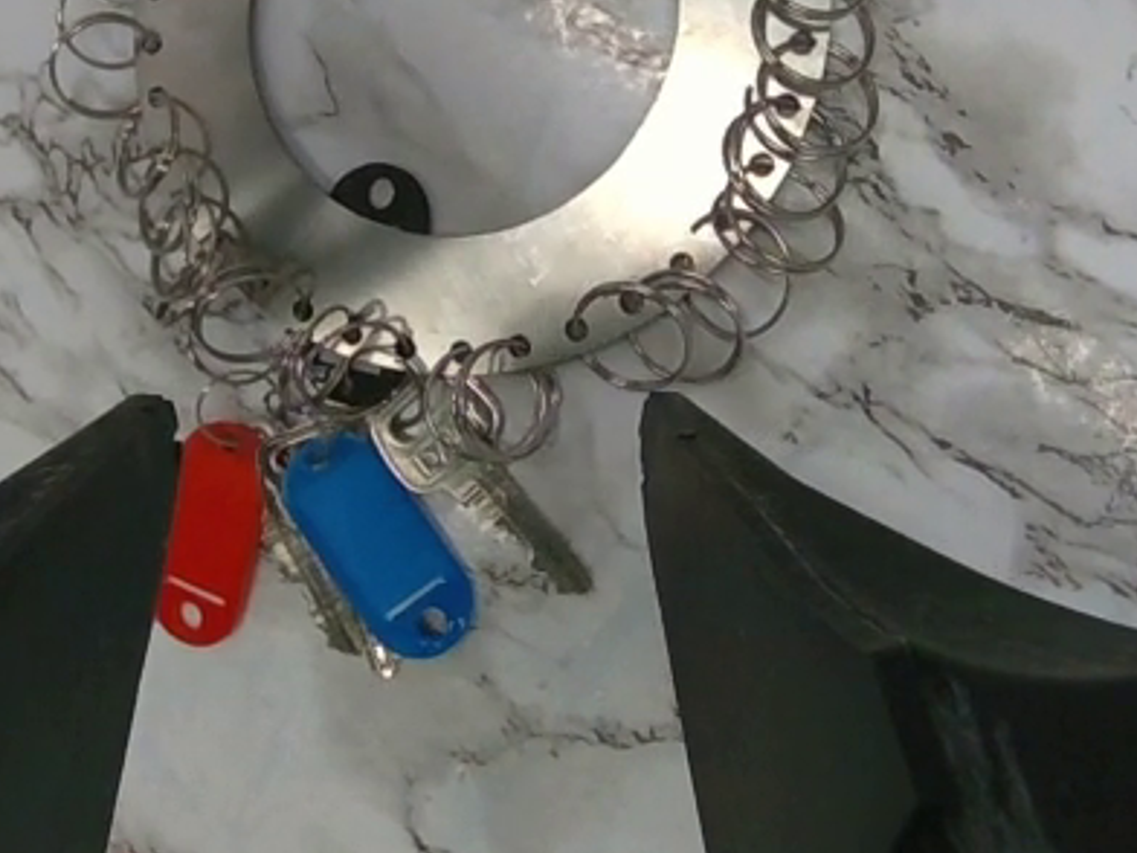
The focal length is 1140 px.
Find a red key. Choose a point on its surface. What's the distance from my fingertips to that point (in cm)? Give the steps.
Where the fingertips would meet: pixel (401, 421), depth ~ 14.9 cm
Red key: pixel (213, 535), depth ~ 23.6 cm
Ahead = object depth - fingertip depth = 23.6 - 14.9 = 8.7 cm
Right of the fingertips ~ -4.3 cm
Down from the fingertips ~ 3.5 cm
Total distance = sqrt(ahead**2 + right**2 + down**2) = sqrt(8.7**2 + (-4.3)**2 + 3.5**2) = 10.3 cm
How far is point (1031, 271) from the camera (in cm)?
19.5
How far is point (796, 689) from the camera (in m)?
0.083
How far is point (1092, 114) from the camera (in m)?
0.193
